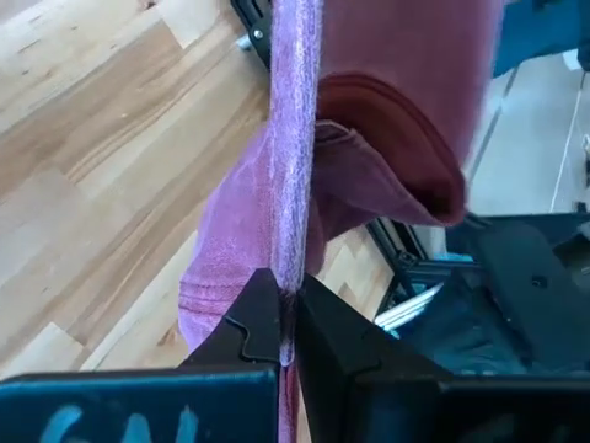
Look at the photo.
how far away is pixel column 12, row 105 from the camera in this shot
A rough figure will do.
27 centimetres or so.
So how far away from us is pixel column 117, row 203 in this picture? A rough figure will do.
Looks like 33 centimetres.
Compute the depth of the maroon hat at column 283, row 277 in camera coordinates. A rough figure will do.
Close to 10 centimetres.
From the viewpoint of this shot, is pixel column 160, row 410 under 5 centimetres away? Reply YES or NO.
YES
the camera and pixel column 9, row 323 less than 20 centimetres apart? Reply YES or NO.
NO
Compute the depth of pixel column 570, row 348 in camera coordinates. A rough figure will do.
I'd say 17 centimetres.
